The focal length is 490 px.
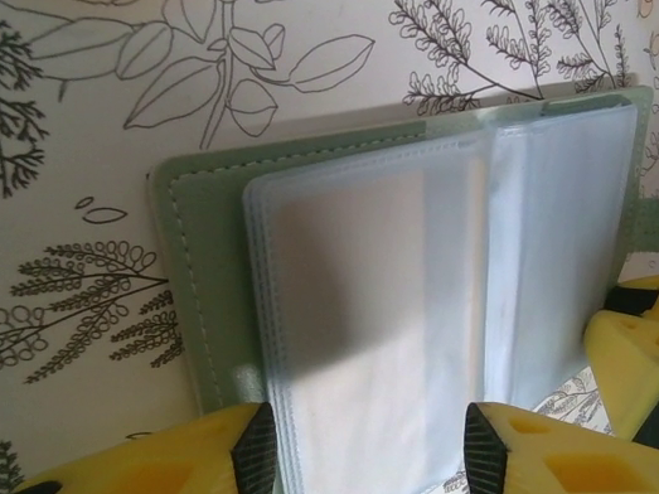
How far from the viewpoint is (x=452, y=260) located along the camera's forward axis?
0.382 feet

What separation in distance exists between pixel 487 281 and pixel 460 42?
0.196 feet

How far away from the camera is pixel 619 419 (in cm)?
14.9

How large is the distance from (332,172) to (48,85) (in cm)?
4.6

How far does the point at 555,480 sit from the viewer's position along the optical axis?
61 millimetres

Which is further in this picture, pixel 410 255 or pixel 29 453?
pixel 410 255

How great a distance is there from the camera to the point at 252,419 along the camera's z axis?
0.272ft

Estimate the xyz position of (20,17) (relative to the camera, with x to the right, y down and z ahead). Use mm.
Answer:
(-41, -31, 68)

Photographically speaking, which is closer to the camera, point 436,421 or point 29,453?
point 29,453

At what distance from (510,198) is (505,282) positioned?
0.024 m

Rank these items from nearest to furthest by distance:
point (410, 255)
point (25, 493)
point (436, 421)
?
point (25, 493) < point (410, 255) < point (436, 421)

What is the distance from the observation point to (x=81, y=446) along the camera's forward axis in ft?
0.288

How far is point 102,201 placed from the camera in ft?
0.260

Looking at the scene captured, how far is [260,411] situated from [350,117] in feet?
0.194

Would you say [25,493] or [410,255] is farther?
[410,255]

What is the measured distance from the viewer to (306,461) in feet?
0.361

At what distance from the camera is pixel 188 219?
8.6 cm

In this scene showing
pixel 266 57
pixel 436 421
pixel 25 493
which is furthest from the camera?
pixel 436 421

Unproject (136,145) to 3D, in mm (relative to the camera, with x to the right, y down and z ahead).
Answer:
(-30, -16, 80)

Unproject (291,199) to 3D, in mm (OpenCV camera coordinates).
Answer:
(-7, -8, 89)

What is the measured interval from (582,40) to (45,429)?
159mm

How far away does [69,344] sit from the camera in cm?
8.2
